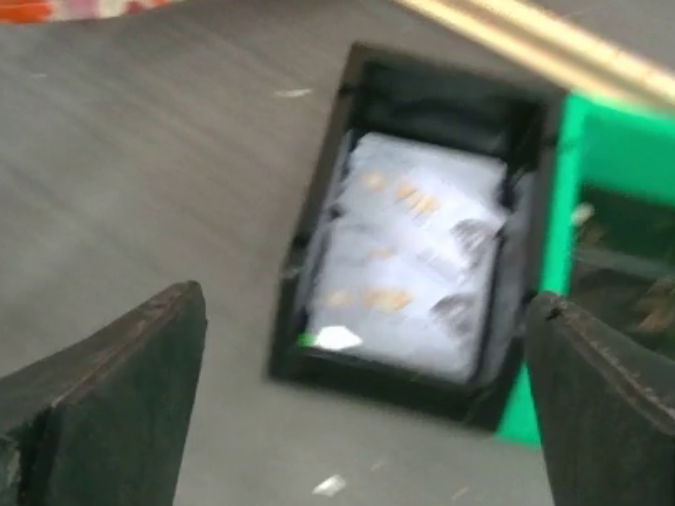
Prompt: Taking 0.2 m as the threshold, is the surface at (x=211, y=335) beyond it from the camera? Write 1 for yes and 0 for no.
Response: 1

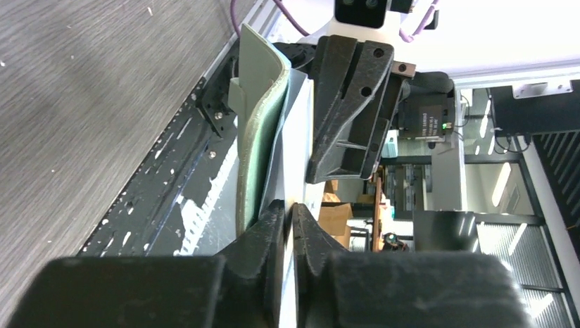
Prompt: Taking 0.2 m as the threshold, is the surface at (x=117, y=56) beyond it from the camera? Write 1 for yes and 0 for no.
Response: 1

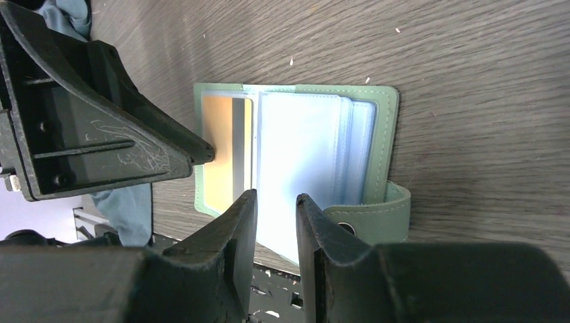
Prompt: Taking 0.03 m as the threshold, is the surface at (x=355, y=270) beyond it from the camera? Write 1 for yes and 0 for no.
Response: 1

